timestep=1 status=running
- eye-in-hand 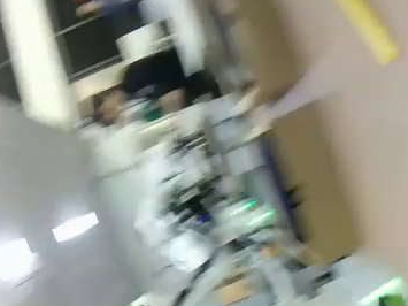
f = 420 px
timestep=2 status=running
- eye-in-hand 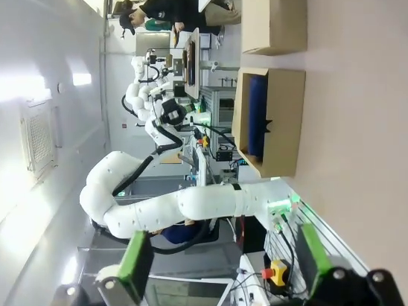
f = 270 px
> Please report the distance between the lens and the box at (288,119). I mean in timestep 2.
548 millimetres, roughly.
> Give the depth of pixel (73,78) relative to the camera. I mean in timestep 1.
Close to 5074 millimetres.
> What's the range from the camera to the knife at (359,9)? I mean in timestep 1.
373 millimetres or so.
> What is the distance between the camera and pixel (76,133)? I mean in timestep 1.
5242 millimetres or so.
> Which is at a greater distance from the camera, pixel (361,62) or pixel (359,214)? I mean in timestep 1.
Pixel (359,214) is farther.
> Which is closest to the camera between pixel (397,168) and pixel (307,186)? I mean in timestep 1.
That would be pixel (397,168).
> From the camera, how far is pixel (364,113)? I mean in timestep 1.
468 millimetres or so.
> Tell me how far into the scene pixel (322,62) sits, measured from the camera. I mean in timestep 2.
Its depth is about 458 millimetres.
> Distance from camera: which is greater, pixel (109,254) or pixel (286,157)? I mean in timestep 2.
Pixel (109,254) lies farther out.
